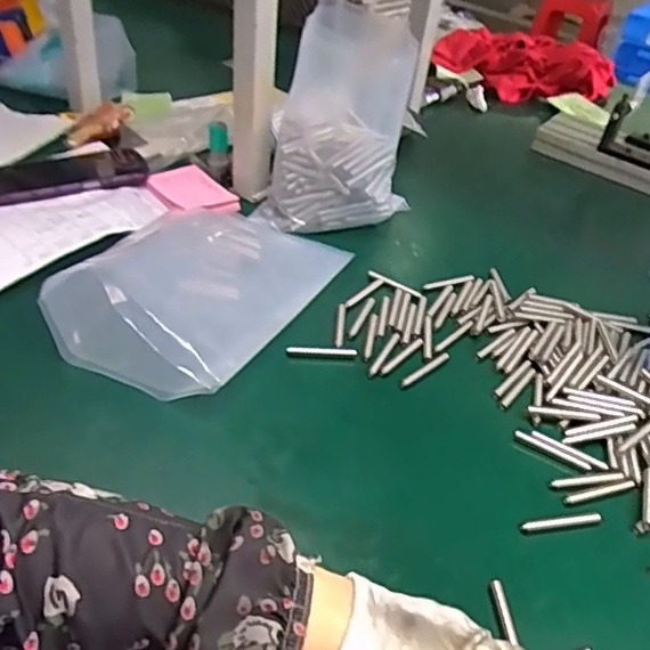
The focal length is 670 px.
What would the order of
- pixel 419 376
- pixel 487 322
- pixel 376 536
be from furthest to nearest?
pixel 487 322 → pixel 419 376 → pixel 376 536

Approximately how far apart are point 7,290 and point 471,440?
0.40 meters

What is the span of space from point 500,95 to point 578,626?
0.92 meters

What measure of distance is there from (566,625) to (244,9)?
63.5 cm

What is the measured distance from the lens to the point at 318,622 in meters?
0.31

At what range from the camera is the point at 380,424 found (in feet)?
1.71

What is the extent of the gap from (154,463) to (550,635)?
0.972 feet

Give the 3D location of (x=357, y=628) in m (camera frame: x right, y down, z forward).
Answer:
(0.015, 0.141, 0.310)

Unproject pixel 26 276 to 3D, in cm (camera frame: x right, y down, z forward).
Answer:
(-25.6, -4.2, 57.4)

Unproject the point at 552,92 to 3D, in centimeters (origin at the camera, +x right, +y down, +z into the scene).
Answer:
(39.2, -39.9, 115.0)

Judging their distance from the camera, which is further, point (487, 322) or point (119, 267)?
point (487, 322)

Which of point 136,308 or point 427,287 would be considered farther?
point 427,287

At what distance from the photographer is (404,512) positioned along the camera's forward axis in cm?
45.7

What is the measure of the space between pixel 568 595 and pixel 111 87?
2.902ft

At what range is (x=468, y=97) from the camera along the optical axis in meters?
1.07

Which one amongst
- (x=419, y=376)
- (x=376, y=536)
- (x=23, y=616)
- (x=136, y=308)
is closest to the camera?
(x=23, y=616)

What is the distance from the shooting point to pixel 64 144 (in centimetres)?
79.4

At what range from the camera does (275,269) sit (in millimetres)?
655

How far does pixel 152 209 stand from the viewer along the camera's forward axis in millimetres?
732

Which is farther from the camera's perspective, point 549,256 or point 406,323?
point 549,256

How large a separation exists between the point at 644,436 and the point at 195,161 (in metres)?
0.57

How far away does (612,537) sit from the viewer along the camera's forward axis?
0.46m

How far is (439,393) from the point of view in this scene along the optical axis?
0.55 metres
